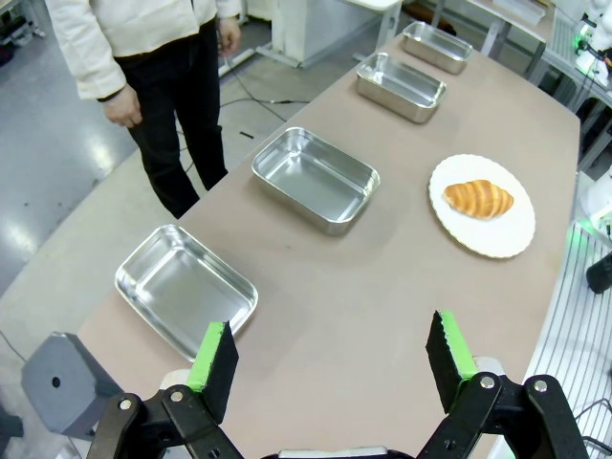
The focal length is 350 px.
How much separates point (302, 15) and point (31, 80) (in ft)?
7.971

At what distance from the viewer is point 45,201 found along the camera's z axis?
158.0cm

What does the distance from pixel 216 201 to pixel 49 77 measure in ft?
9.403

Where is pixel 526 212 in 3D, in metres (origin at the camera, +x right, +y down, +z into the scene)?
(0.424, -0.042, 0.575)

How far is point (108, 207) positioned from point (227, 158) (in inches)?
26.74

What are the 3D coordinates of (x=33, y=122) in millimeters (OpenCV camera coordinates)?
(-1981, -814, 1875)

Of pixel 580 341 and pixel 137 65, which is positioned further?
pixel 137 65

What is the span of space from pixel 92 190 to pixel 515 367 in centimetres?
195.2

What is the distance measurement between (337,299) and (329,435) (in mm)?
191

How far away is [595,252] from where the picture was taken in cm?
72.6

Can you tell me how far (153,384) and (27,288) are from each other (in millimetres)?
1527

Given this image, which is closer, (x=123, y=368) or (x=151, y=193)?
(x=123, y=368)

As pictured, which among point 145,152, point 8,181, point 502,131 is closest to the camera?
point 502,131

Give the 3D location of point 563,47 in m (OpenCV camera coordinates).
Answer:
(1.123, -0.816, 1.046)

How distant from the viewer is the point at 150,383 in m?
0.412

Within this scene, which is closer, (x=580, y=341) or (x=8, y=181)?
(x=580, y=341)

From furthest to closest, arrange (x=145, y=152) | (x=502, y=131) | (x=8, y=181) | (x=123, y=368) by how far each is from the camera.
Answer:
(x=8, y=181), (x=145, y=152), (x=502, y=131), (x=123, y=368)

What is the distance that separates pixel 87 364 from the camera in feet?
2.618

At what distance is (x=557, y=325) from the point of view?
2.059 ft

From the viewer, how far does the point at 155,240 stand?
467 mm

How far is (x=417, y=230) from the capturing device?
55.4 centimetres

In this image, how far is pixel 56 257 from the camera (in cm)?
143.5

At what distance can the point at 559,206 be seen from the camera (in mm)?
608
